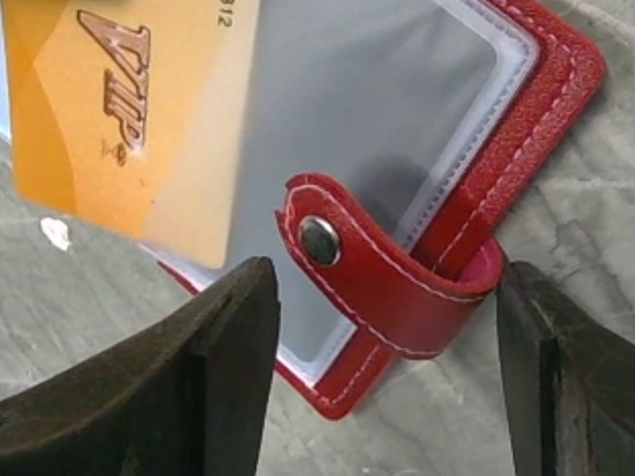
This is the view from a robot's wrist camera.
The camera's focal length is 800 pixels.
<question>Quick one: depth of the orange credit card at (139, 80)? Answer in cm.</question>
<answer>That's 16.4 centimeters.</answer>
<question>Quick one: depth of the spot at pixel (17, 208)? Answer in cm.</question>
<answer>That's 22.6 centimeters.</answer>
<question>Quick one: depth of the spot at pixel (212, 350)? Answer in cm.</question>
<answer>That's 10.8 centimeters.</answer>
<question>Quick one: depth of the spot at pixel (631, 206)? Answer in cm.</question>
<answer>That's 13.2 centimeters.</answer>
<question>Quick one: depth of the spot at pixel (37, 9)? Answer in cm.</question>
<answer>That's 16.4 centimeters.</answer>
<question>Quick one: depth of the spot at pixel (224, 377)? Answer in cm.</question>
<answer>That's 11.4 centimeters.</answer>
